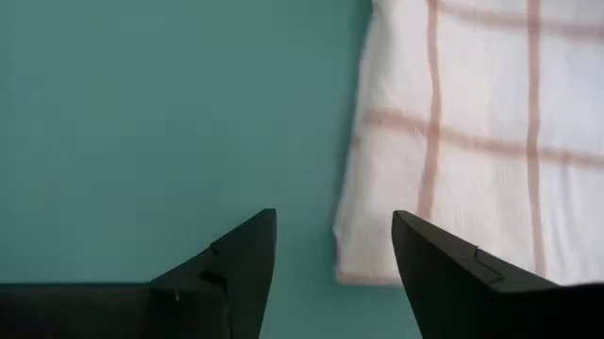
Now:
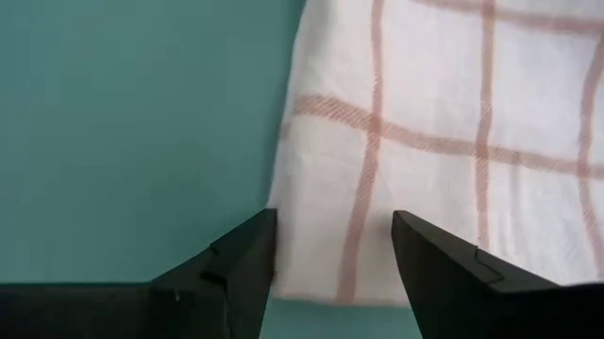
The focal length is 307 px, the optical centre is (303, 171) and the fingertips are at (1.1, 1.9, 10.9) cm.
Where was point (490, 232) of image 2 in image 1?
[543, 227]
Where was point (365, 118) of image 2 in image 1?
[425, 126]
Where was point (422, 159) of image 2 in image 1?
[477, 161]
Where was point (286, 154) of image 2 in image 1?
[356, 161]
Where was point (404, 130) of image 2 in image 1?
[460, 136]
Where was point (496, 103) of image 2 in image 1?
[544, 108]
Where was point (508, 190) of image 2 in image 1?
[559, 188]
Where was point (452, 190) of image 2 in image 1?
[506, 188]
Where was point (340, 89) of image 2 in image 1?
[401, 101]
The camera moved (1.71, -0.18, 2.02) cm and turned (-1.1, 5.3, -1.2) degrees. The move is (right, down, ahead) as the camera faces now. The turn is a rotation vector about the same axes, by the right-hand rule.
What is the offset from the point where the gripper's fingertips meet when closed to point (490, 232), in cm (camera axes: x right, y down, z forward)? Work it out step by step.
Match in image 1: (543, 227)
Lens distortion: small, but the shift is too small to rely on once the turn is undone
Depth by eye ≈ 13.1 cm
Right of the camera = (x − centre x) × depth / focal length = (490 − 303) × 13.1 / 307 = 8.0 cm
Down from the camera = (y − centre y) × depth / focal length = (232 − 171) × 13.1 / 307 = 2.6 cm
Offset = (right, down, depth) − fingertips = (8.0, 2.6, 13.1) − (1.1, 1.9, 10.9) = (6.9, 0.7, 2.2) cm
Is that point where the fingertips would close? no
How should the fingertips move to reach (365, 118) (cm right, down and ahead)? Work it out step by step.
Match in image 1: (425, 126)
Lens distortion: small
With the camera's turn undone = (425, 126) rotated by (1.1, -5.3, 1.2) degrees = (394, 124)
Shift in x = 394 − 365 = 29 px
Pixels from centre = 394 − 303 = 91 px
Depth = (focal length × move right − pixels from centre × move ahead) / shift = (307 × 1.71 − 91 × 2.02) / 29 = (524.97 − 183.82) / 29 = 341.15 / 29 = 11.8 cm
Right of the camera = (x − centre x) × depth / focal length = (365 − 303) × 11.8 / 307 = 2.4 cm
Down from the camera = (y − centre y) × depth / focal length = (118 − 171) × 11.8 / 307 = -2.0 cm
Offset = (right, down, depth) − fingertips = (2.4, -2.0, 11.8) − (1.1, 1.9, 10.9) = (1.3, -3.9, 0.9) cm
Is that point where the fingertips would close? no
